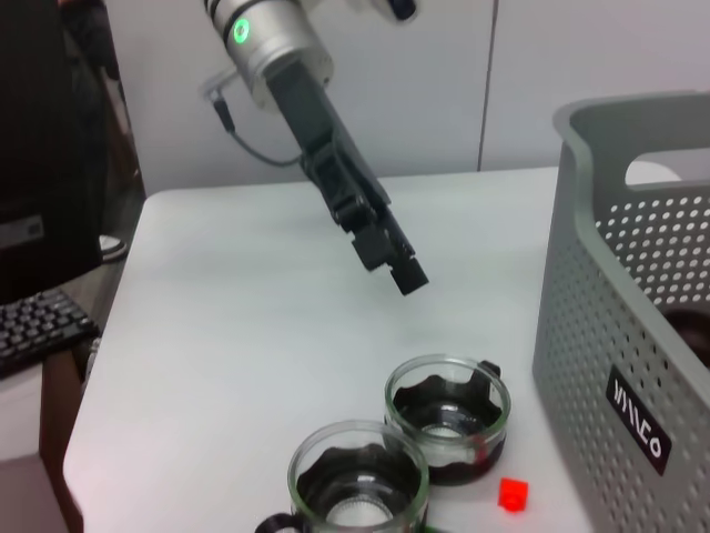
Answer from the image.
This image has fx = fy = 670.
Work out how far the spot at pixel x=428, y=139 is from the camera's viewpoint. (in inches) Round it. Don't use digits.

thirty-one inches

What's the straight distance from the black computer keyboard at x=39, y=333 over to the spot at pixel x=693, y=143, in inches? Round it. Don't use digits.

twenty-nine inches

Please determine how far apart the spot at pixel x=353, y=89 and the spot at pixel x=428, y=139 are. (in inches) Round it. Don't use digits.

four inches

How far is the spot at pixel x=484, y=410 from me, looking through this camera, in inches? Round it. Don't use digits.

seventeen inches

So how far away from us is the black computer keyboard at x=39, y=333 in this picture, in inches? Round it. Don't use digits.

thirty-three inches

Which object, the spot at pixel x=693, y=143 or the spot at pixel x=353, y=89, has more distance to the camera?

the spot at pixel x=353, y=89

